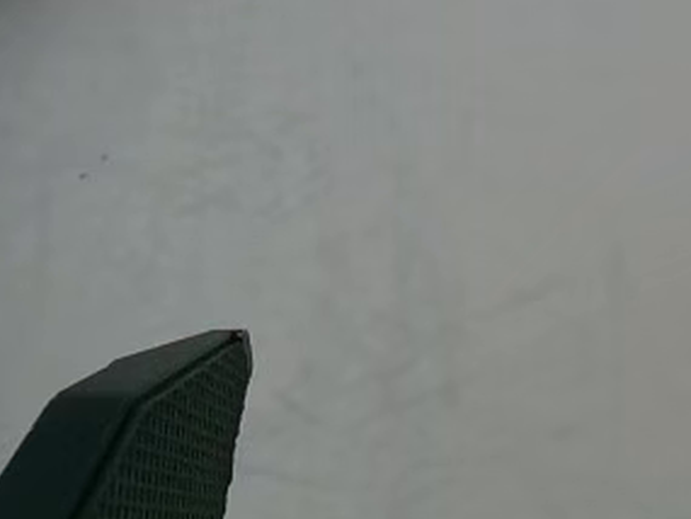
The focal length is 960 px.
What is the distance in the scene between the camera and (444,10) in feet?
0.694

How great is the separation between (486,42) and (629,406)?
88 mm

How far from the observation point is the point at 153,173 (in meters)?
0.199

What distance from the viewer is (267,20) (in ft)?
0.714

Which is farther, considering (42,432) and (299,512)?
(299,512)

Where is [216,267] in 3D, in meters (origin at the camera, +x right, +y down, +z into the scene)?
(-0.023, 0.002, 0.186)

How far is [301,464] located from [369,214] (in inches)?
2.00

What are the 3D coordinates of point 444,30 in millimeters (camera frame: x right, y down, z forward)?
(22, -50, 209)

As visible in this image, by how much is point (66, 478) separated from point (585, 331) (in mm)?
116

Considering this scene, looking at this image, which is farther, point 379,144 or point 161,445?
point 379,144

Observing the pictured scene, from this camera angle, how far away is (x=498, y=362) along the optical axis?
0.167m

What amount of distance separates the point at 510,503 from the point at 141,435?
0.091 m

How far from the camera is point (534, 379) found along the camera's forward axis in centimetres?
16.4

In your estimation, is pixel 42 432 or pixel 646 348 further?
pixel 646 348

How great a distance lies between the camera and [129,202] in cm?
19.6

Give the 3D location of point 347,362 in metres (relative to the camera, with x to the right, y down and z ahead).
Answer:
(0.001, 0.018, 0.171)

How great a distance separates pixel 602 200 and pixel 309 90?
0.218 ft

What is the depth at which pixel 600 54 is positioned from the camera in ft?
0.653

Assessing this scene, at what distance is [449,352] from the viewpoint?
0.554 ft

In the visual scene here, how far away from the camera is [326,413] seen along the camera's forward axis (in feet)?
0.547
